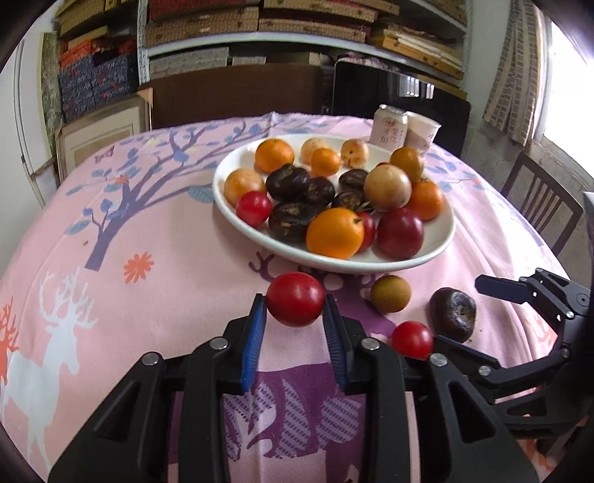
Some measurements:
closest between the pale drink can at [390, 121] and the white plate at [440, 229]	white plate
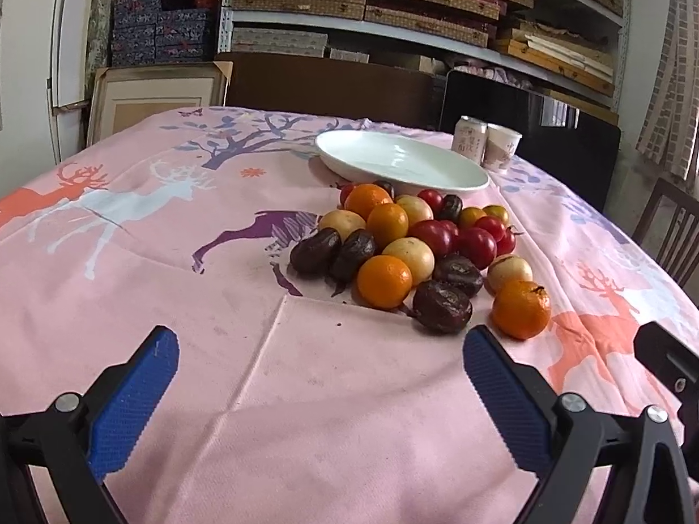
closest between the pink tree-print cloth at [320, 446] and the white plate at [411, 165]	pink tree-print cloth
